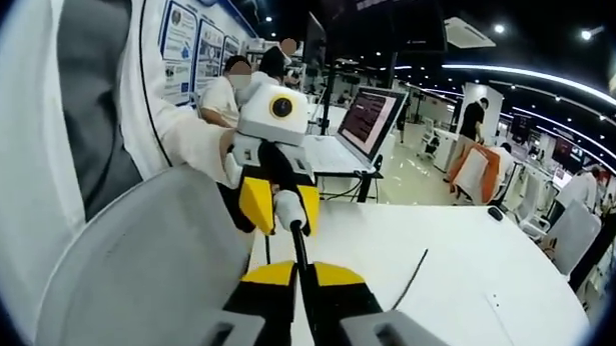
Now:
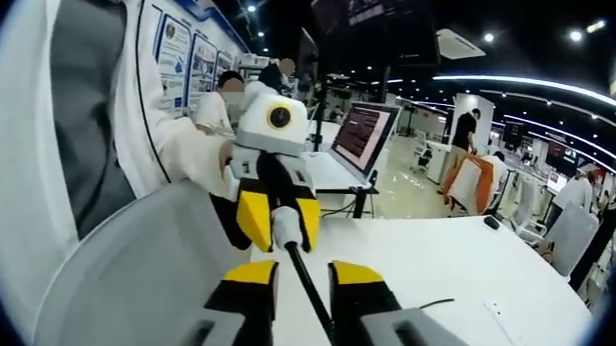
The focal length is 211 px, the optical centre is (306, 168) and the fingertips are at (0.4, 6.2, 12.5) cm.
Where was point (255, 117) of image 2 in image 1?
[258, 107]
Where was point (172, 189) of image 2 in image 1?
[175, 172]
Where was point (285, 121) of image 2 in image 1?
[287, 111]
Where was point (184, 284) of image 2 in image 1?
[189, 268]
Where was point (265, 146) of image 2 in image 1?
[267, 135]
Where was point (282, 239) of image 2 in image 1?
[288, 219]
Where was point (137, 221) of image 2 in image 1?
[142, 203]
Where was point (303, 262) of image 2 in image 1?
[304, 244]
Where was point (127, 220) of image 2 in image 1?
[132, 202]
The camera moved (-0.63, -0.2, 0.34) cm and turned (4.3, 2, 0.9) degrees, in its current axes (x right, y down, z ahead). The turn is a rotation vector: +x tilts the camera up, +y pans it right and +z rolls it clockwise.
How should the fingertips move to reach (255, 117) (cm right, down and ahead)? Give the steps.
Same point in image 1: (258, 107)
Lens distortion: small
With the camera's turn undone = (258, 107) rotated by (-4.3, -2, -0.9) degrees = (250, 124)
Parallax in y = 124 - 117 = 7 px, too small to triangulate
Estimated depth: about 22.2 cm
Right of the camera: about -5.5 cm
Down from the camera: about -5.6 cm
Offset = (right, down, depth) - fingertips = (-5.5, -5.6, 22.2) - (0.4, 6.2, 12.5) = (-5.9, -11.8, 9.7) cm
If I closed now, would that point be between the fingertips? no
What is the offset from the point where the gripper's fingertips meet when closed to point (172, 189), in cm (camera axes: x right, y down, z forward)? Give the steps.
Same point in image 1: (175, 172)
Lens distortion: too large to triangulate
Estimated depth: about 27.4 cm
Right of the camera: about -20.3 cm
Down from the camera: about 3.2 cm
Offset = (right, down, depth) - fingertips = (-20.3, 3.2, 27.4) - (0.4, 6.2, 12.5) = (-20.7, -3.0, 14.9) cm
If I closed now, would that point be between the fingertips? no
